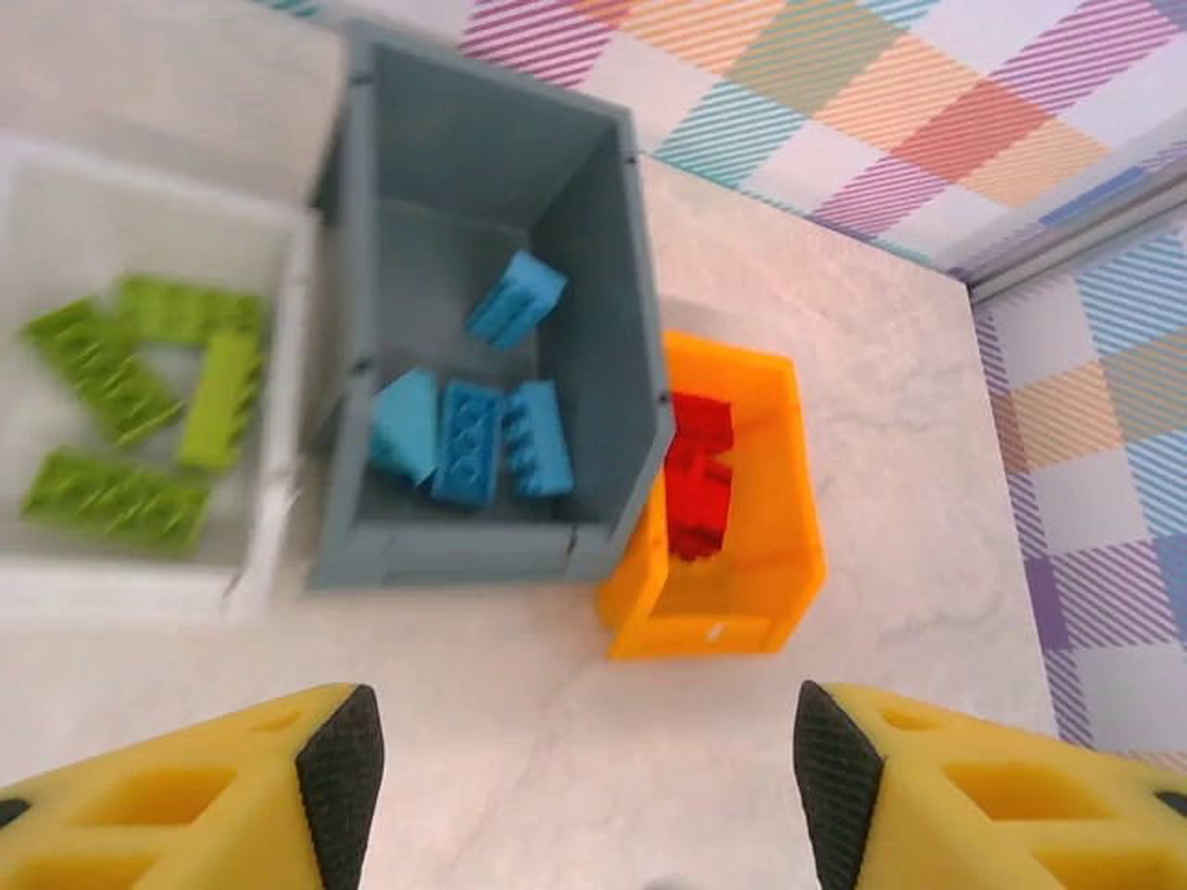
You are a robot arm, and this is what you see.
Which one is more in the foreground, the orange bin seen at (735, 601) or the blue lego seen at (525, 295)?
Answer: The blue lego.
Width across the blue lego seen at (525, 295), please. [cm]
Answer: About 3.0cm.
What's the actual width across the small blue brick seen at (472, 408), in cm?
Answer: About 3.4cm.
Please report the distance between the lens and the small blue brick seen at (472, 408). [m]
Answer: About 0.400m.
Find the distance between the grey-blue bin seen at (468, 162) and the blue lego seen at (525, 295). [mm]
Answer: About 89mm.
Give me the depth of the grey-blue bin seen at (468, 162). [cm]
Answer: About 41.4cm.
